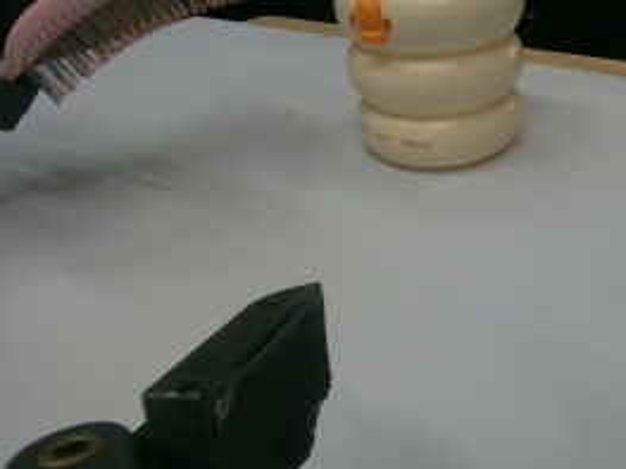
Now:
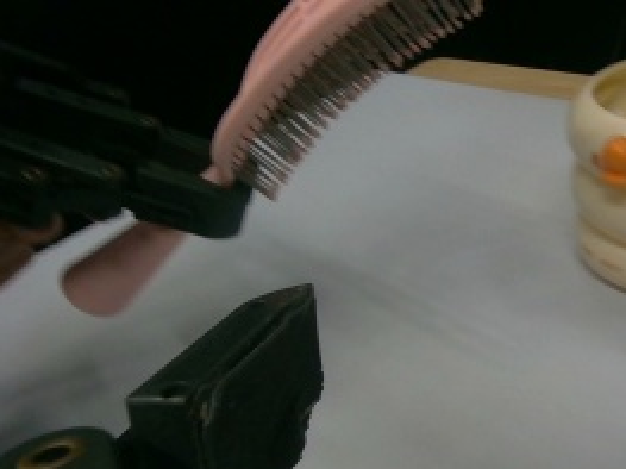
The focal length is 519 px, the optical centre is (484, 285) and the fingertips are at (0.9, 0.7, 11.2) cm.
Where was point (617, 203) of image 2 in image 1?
[379, 67]
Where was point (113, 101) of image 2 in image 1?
out of view
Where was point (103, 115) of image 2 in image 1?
out of view
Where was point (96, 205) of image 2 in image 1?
out of view
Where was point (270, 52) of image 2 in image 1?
out of view
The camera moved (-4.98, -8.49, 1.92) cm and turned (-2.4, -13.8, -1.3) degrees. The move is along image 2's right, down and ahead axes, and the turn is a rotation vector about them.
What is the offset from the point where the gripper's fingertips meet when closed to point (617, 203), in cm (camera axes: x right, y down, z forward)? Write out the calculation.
Match in image 1: (379, 67)
Lens distortion: small
Without the rotation = (379, 67) rotated by (2.4, 13.8, 1.3) degrees = (510, 44)
Disparity in y = 44 - 203 = -159 px
Pixels from centre = 44 - 285 = -241 px
Depth = (focal length × move down - pixels from centre × move ahead) / disparity = (519 × (-8.49) - (-241) × 1.92) / (-159) = (-4406.31 - (-462.72)) / (-159) = -3943.59 / (-159) = 24.8 cm
Right of the camera = (x - centre x) × depth / focal length = (617 - 484) × 24.8 / 519 = 6.4 cm
Down from the camera = (y - centre y) × depth / focal length = (203 - 285) × 24.8 / 519 = -3.9 cm
Offset = (right, down, depth) - fingertips = (6.4, -3.9, 24.8) - (0.9, 0.7, 11.2) = (5.5, -4.6, 13.6) cm
If I closed now, would that point be between the fingertips? no
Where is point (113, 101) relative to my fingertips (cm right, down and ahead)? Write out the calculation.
Match in image 1: out of view, so can't triangulate
Depth ≈ 21.9 cm
Right of the camera ≈ -15.9 cm
Down from the camera ≈ -7.8 cm
Offset = (right, down, depth) - fingertips = (-15.9, -7.8, 21.9) - (0.9, 0.7, 11.2) = (-16.8, -8.5, 10.7) cm
If I closed now, would that point be between the fingertips? no
